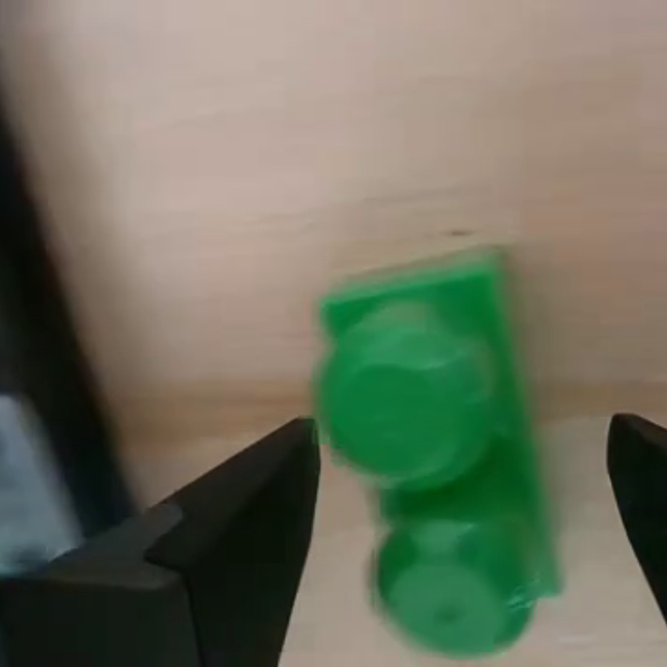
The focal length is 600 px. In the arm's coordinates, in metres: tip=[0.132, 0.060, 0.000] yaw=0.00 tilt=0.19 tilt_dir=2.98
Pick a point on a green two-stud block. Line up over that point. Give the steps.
Green two-stud block: pixel (432, 473)
Where the gripper would land: (464, 443)
Offset right in the image ≈ -0.002 m
Offset up in the image ≈ 0.005 m (as if seen from straight overhead; perspective puts the point's pixel below the landing spot)
Image right, in the arm's axes = (cos(yaw), sin(yaw)) = (cos(0.00), sin(0.00)) = (1.000, 0.000)
Image up, in the arm's axes = (-sin(yaw), cos(yaw)) = (0.000, 1.000)
Move = offset right * image right + offset up * image up = -0.002 * (1.000, 0.000) + 0.005 * (0.000, 1.000) = (-0.002, 0.005) m
New position = tip + move = (0.132, 0.060) + (-0.002, 0.005) = (0.130, 0.065) m
Distance to move = sqrt((-0.002)^2 + 0.005^2) = 0.005 m
Lined up before moving (within 0.02 m)? 0.005 < 0.02, so yes
